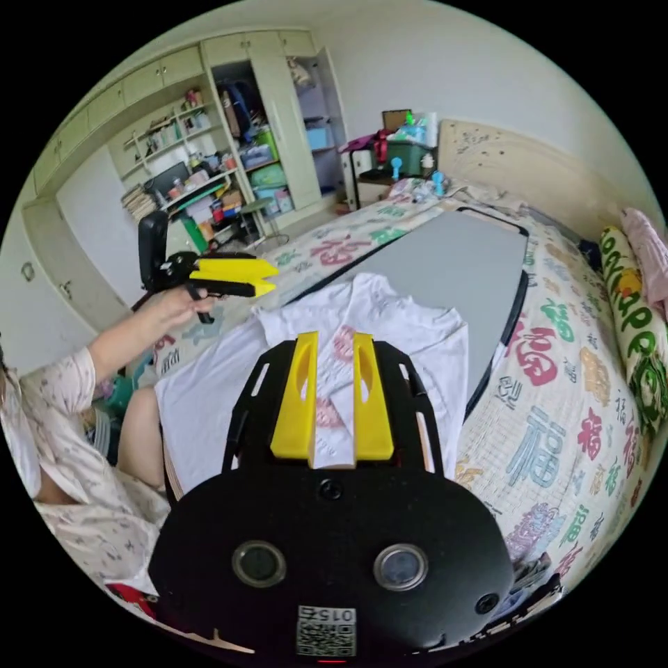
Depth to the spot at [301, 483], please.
47 millimetres
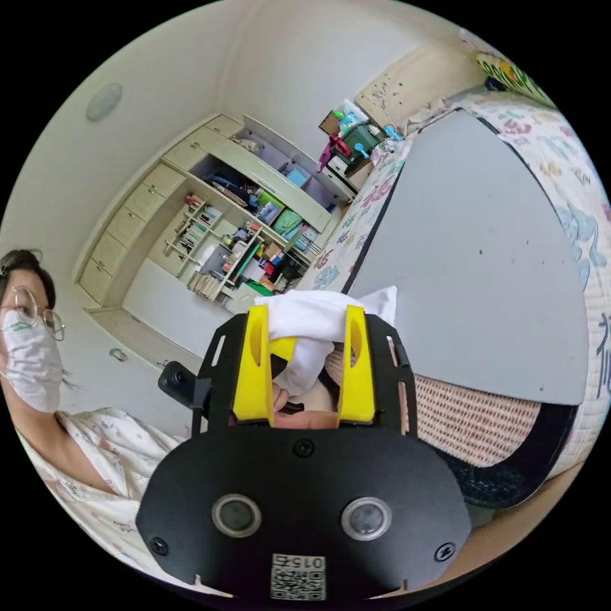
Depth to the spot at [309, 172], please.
3349 millimetres
